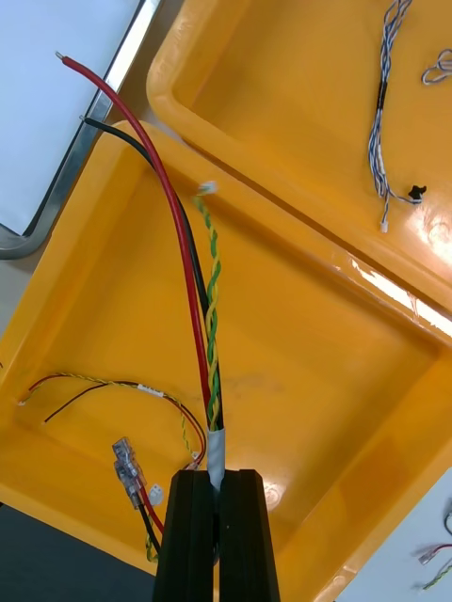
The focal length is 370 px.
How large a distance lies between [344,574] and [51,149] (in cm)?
42.5

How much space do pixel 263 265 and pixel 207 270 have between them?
4.7cm

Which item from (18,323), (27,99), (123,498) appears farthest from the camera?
(123,498)

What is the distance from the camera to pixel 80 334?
1.077 ft

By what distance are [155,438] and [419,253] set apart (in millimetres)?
288

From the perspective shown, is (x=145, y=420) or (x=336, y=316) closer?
(x=336, y=316)

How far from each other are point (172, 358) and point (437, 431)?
8.89 inches

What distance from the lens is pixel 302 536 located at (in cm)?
36.7

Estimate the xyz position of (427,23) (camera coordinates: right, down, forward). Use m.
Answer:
(0.154, -0.204, 0.270)

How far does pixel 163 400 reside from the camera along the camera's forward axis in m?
0.34

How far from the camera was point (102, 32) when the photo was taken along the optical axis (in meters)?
0.27

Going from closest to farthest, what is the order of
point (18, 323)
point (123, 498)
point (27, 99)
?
point (18, 323) → point (27, 99) → point (123, 498)

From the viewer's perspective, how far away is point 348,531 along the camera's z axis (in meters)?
0.32

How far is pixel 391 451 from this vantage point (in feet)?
1.07

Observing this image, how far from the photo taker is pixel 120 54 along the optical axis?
0.26 m

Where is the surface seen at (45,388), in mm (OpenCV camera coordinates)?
(-158, 80, 339)

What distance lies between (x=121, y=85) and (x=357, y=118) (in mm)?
180

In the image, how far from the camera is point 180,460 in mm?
357

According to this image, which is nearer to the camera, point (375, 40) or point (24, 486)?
point (375, 40)

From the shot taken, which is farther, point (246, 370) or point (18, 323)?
point (246, 370)

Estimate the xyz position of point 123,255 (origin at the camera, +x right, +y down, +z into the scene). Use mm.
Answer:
(-79, -38, 312)

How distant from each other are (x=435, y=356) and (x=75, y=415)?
33.4 centimetres

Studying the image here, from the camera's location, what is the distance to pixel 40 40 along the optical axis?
0.892 ft
